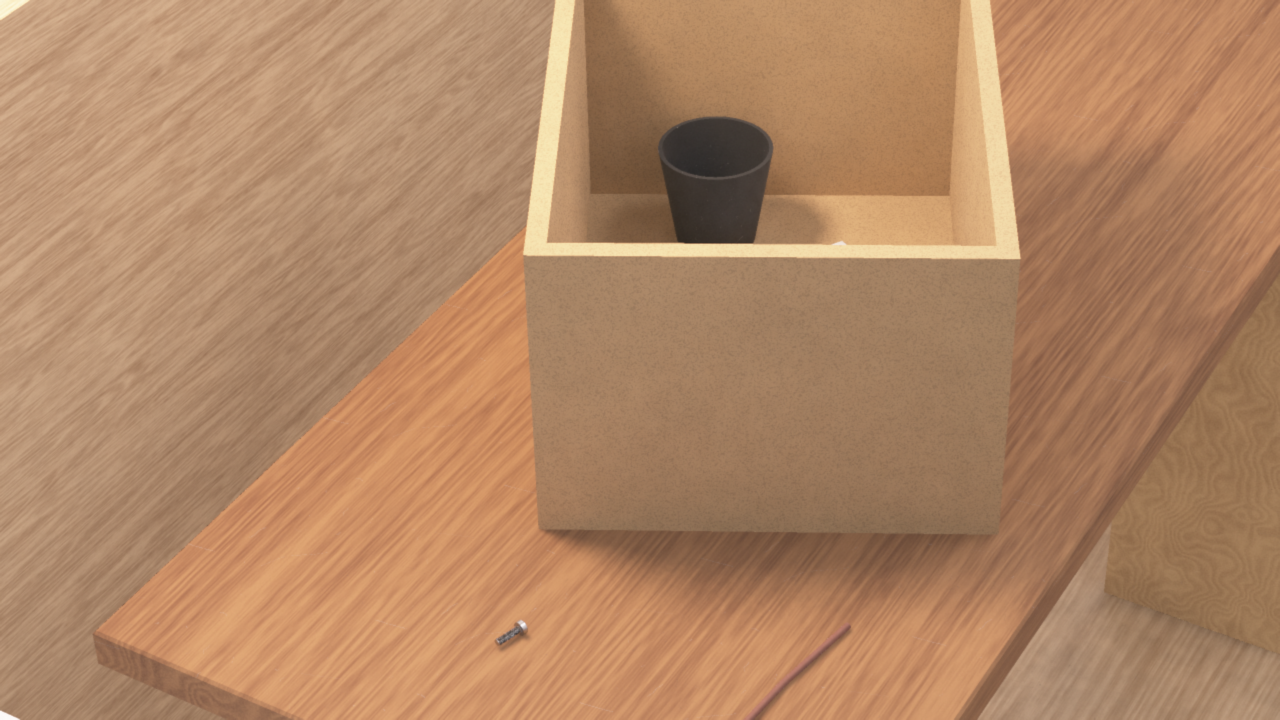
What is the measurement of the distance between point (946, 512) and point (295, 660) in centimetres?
42.7

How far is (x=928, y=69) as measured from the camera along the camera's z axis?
203.0 centimetres

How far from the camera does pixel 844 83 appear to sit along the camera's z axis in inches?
80.34

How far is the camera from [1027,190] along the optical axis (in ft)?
6.91

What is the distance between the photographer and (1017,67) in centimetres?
224.9

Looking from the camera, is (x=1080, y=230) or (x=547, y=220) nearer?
(x=547, y=220)

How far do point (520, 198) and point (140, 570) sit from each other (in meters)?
0.55

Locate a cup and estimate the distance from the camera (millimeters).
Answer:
(715, 178), 1982 millimeters

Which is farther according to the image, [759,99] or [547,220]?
[759,99]

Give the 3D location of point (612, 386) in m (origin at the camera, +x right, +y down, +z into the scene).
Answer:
(-0.017, 0.017, 1.731)

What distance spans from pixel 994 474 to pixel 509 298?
0.42 meters

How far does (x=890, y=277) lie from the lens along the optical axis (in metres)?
1.67

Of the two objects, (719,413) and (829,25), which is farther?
(829,25)

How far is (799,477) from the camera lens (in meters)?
1.77

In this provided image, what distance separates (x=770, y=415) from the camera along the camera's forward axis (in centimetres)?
174.0

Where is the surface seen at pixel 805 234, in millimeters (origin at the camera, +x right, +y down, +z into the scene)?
(124, -94, 2061)

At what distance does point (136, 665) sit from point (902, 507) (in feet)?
1.63

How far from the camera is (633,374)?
1.73 metres
